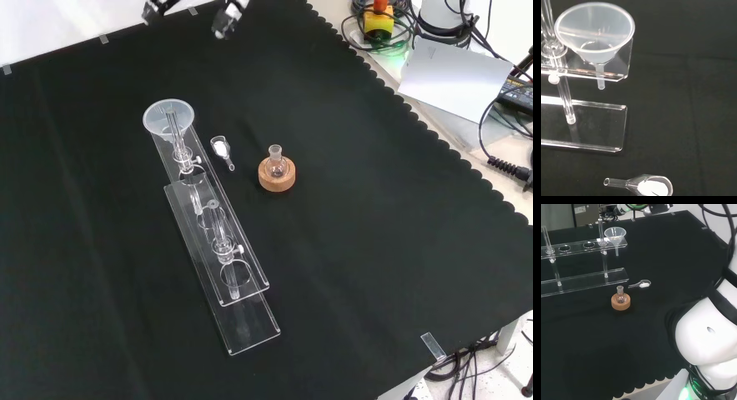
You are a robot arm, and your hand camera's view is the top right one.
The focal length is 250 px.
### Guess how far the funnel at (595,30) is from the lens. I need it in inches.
12.4 inches

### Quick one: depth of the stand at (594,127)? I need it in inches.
17.9 inches

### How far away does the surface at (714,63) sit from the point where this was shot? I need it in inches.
23.2 inches

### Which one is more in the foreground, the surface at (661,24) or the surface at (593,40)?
the surface at (593,40)

